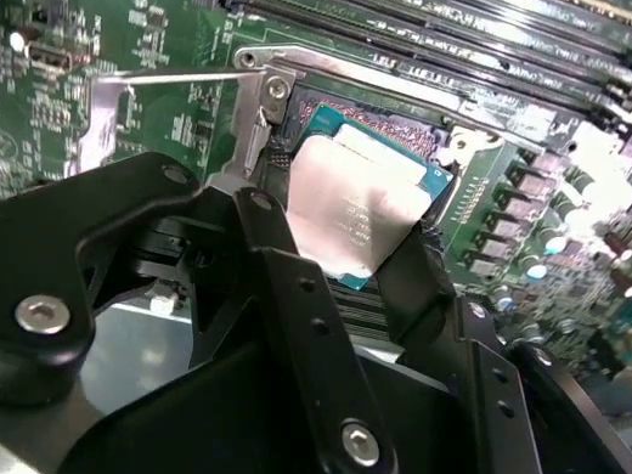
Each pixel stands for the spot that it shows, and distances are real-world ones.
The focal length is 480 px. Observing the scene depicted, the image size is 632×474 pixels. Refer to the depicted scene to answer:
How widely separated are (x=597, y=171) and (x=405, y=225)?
9.5 centimetres

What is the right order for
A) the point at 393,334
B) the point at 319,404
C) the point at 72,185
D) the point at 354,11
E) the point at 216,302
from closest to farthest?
the point at 319,404 → the point at 72,185 → the point at 216,302 → the point at 393,334 → the point at 354,11

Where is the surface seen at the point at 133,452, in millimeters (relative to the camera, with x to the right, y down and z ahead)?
(-21, 25, 54)

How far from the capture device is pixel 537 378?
0.106 m

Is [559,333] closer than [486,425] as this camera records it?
No

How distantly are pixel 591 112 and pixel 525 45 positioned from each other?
0.119 ft

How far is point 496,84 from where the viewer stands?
0.170 m

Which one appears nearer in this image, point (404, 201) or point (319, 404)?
point (319, 404)

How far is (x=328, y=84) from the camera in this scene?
6.64 inches

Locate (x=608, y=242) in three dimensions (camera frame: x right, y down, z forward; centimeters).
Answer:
(12.4, 0.2, 20.6)

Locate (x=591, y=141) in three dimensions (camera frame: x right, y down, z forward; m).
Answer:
(0.104, -0.036, 0.184)

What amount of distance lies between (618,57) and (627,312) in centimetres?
12.5

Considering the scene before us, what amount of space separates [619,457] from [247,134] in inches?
5.53

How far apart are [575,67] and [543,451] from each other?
129 mm

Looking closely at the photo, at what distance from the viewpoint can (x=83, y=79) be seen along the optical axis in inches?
6.69

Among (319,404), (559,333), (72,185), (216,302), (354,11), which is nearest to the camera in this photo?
(319,404)

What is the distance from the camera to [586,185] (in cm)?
18.6

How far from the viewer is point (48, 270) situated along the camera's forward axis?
0.067 m

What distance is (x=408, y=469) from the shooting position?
2.74 inches

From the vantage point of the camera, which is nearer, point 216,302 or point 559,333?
point 216,302

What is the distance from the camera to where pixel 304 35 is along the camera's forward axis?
0.161m

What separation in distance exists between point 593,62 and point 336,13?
3.51 inches

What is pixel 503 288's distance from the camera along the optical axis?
0.221 metres
